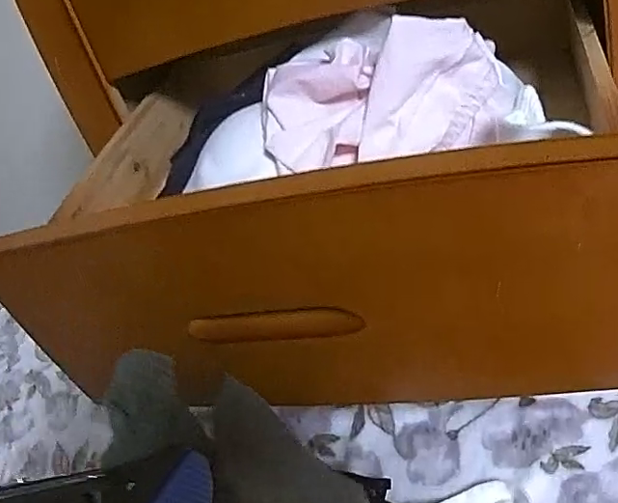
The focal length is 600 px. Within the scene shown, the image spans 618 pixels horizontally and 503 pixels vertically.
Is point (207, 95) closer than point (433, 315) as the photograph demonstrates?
No

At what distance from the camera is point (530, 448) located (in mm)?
385

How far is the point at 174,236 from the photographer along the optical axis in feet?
0.870

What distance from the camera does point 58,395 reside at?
625 millimetres

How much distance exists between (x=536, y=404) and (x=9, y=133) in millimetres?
1088

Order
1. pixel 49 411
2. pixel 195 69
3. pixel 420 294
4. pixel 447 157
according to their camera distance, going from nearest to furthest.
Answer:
pixel 447 157 < pixel 420 294 < pixel 195 69 < pixel 49 411

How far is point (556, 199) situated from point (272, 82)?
22.1 centimetres

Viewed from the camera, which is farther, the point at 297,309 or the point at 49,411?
the point at 49,411

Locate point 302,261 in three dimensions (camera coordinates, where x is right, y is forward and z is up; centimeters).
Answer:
(-0.3, 25.7, -0.4)

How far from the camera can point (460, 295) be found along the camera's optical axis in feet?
0.816

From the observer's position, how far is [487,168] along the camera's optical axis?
0.665ft

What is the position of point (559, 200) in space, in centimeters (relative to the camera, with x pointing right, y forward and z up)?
(9.1, 20.1, 1.9)

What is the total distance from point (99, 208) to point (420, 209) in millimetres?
282

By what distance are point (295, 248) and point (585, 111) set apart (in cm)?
25.0

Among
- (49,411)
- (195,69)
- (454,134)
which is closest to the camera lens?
(454,134)

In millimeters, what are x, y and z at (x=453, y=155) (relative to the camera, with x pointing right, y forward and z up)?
(53, 212, 36)

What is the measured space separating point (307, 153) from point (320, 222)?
11.6 centimetres

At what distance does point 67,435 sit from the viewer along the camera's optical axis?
57.3 cm

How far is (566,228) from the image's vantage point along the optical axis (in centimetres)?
20.9

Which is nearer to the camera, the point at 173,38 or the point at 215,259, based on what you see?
the point at 215,259

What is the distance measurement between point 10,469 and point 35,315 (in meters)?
0.340

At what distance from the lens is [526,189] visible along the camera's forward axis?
202 millimetres

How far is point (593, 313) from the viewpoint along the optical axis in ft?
0.774
